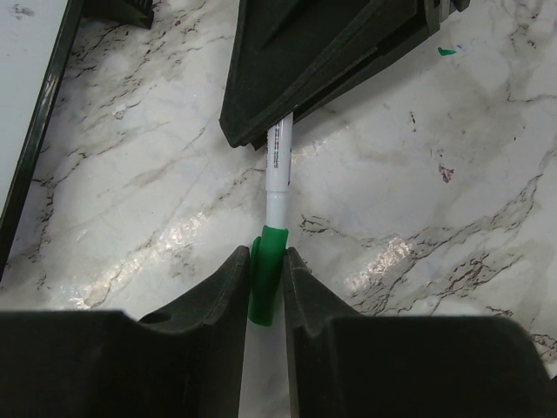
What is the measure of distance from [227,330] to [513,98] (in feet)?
0.58

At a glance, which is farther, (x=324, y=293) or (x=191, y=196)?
(x=191, y=196)

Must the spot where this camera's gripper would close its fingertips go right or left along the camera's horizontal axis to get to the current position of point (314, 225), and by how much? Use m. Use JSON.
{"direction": "right", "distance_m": 0.022}

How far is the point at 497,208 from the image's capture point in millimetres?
164

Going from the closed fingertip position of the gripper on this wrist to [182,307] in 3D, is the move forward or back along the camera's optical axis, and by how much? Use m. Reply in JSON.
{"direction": "back", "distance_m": 0.066}

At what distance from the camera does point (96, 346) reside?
0.111 ft

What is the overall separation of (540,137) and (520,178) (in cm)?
2.4

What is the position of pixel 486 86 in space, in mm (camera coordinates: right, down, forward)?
(102, -63, 167)

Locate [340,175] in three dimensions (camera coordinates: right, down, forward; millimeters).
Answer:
(28, -18, 160)

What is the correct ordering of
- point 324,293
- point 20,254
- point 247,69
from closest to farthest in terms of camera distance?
point 324,293 → point 247,69 → point 20,254

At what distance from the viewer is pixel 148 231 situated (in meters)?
0.15

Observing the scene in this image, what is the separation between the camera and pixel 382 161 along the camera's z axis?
0.16 metres

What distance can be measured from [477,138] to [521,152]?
0.02m

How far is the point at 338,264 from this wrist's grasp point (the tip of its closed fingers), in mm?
34

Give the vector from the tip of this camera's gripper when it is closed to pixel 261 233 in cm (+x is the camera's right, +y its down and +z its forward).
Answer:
(-0.2, -0.9, 0.6)

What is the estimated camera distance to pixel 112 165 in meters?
0.15

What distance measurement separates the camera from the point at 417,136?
163 millimetres

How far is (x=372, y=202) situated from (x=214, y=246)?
0.08 metres

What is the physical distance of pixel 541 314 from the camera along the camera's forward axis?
0.530ft

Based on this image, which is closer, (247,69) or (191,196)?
(247,69)

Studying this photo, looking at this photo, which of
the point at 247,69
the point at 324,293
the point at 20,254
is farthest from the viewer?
the point at 20,254

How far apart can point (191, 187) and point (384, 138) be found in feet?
0.31

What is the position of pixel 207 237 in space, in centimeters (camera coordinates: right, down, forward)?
(-3.3, 1.1, 15.4)

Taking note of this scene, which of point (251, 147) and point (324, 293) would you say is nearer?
point (324, 293)

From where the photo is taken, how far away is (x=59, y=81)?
0.430ft

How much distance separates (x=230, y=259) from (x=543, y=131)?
165mm

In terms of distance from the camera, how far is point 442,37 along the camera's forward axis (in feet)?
0.55
